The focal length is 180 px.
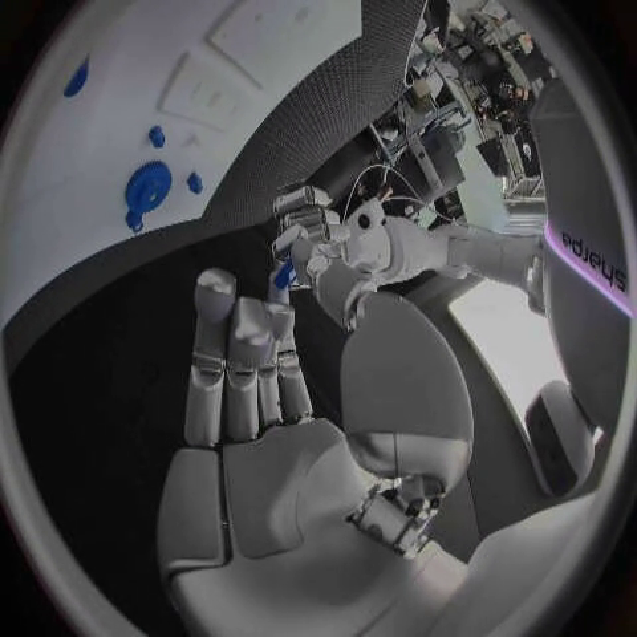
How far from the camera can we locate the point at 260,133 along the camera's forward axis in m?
0.23

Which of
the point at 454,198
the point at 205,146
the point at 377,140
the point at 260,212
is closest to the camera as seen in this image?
the point at 205,146

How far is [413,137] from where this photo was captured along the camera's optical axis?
0.81m

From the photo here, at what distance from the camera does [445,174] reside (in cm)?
88.6

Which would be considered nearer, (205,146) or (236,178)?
(205,146)

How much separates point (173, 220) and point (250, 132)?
0.17 m

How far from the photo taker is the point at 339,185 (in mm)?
1134

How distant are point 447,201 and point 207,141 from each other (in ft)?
10.46

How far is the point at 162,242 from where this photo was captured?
0.813 feet

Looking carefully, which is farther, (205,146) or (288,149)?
(288,149)

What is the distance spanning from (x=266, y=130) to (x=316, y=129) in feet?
0.54

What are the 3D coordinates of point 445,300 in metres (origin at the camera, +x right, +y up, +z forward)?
(1.815, 0.194, 2.049)

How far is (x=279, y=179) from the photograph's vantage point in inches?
17.74

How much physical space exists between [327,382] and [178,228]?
1.34 m

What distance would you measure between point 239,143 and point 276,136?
3.47 inches

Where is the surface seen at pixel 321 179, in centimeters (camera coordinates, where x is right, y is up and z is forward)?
(6.2, 78.7, 112.1)

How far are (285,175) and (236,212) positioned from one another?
0.17m

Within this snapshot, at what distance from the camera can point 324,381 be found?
1.40m

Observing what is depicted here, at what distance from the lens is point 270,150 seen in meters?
0.29

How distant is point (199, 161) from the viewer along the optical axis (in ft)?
0.59

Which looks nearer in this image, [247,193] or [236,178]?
[236,178]

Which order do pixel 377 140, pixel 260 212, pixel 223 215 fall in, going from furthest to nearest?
pixel 377 140
pixel 260 212
pixel 223 215

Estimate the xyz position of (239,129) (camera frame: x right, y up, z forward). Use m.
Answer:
(-0.105, 0.216, 0.187)
